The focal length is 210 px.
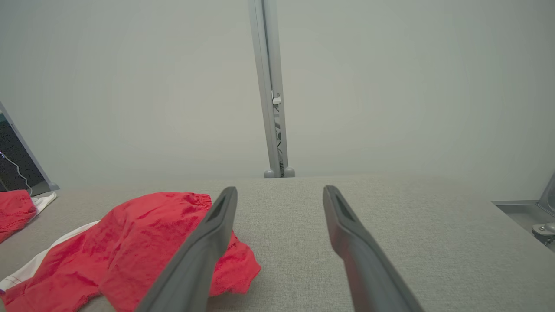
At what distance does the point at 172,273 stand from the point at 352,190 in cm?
38.0

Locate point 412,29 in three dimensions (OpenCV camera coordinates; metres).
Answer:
(0.358, -0.378, 0.549)

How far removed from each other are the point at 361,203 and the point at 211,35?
60.0cm

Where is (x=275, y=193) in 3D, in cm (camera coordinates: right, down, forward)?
(-0.4, 4.1, 41.1)

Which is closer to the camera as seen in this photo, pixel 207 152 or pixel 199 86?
pixel 199 86

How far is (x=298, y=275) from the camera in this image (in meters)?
0.247

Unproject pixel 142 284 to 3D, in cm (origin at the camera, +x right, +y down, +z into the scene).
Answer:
(-12.9, 10.7, 20.0)

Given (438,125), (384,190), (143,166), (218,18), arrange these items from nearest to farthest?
(384,190)
(218,18)
(438,125)
(143,166)

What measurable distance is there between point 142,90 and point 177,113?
130 millimetres

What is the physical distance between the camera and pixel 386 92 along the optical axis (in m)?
0.627

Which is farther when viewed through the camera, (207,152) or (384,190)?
(207,152)

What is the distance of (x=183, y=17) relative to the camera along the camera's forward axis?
0.584 metres

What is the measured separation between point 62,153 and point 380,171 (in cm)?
120.7

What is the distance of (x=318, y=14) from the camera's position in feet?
1.839

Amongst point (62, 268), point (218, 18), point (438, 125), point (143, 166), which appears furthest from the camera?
point (143, 166)

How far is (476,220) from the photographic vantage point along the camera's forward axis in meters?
0.309

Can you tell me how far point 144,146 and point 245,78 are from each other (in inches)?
17.68

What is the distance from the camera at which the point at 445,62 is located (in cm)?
57.2

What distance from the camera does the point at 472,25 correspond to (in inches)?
20.54

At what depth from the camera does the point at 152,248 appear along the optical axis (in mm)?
212

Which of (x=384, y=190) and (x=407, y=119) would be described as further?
(x=407, y=119)

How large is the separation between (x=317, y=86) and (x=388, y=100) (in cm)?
21.8

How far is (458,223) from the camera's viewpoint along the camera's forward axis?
307mm
